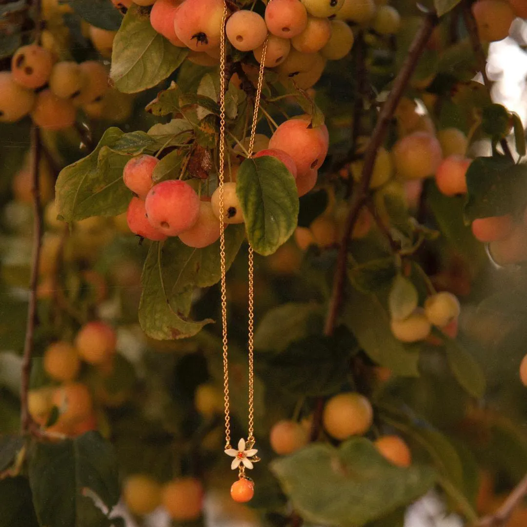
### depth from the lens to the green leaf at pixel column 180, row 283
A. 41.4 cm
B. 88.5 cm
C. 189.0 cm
A

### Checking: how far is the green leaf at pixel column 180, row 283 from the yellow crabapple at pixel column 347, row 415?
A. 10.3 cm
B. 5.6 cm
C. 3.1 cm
A

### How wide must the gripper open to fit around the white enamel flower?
1.2 cm

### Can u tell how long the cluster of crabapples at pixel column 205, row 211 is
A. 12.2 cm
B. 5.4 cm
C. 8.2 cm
C

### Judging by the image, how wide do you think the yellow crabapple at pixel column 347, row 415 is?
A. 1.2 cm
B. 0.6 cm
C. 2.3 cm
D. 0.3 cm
C

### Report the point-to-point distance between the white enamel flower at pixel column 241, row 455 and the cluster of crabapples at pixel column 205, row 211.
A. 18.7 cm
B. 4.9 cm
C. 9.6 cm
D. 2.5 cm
C

